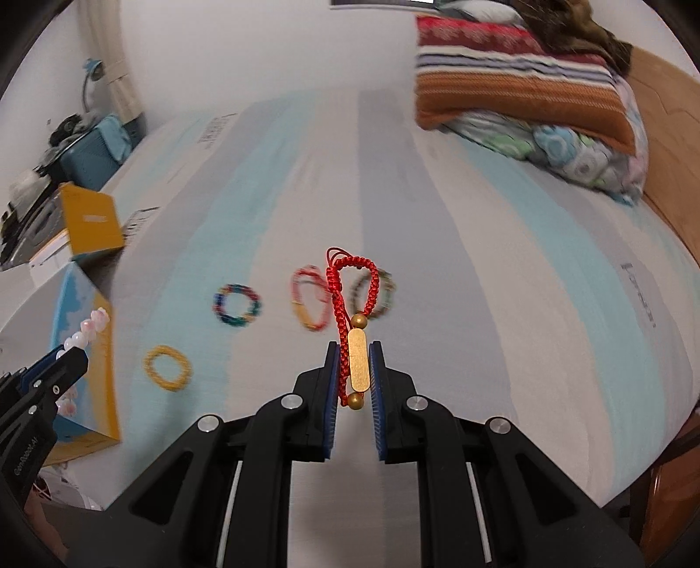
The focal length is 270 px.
What's the depth of pixel [323, 330] in this frame? Answer in a sentence.
Answer:
Looking through the camera, pixel [323, 330] is about 283 mm away.
Pixel [460, 227] is how far from pixel [480, 117]? Answer in a sentence.
Answer:
The segment joining pixel [480, 117] and pixel [460, 227] has a length of 459 mm.
How far into the scene is pixel [480, 117], counting from the camera? Answer in a sentence.
Answer:
Pixel [480, 117] appears at a camera distance of 587 mm.
Need depth of pixel [544, 115] from the camera. Answer in a sentence.
Answer:
From the lens, pixel [544, 115] is about 457 mm away.
What is the depth value of pixel [259, 197]? Answer in a sentence.
Answer:
The camera is separated from pixel [259, 197] by 471 mm.
Distance from pixel [145, 318] to pixel [373, 231]? Answer in a sentence.
Answer:
In the real scene, pixel [373, 231] and pixel [145, 318] are separated by 361 mm, point to point.
Pixel [544, 115] and pixel [259, 197]: distance? Answer in a sentence.
Answer:
A straight line from pixel [544, 115] to pixel [259, 197] would be 715 mm long.
Does pixel [460, 227] lie beyond 200 mm of the camera?
Answer:
yes
